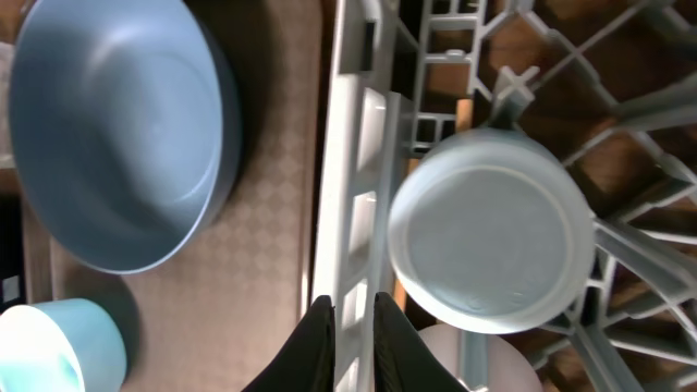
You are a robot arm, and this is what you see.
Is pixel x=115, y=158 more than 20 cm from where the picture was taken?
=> Yes.
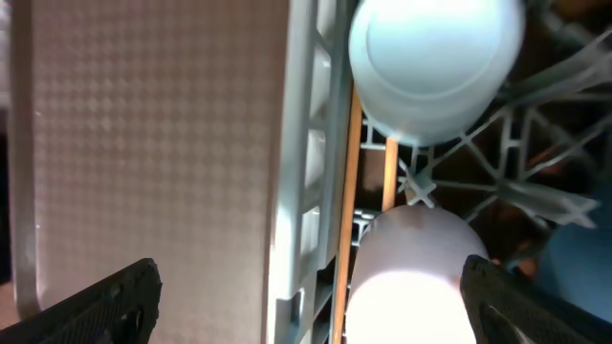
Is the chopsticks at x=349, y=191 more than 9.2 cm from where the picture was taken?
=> Yes.
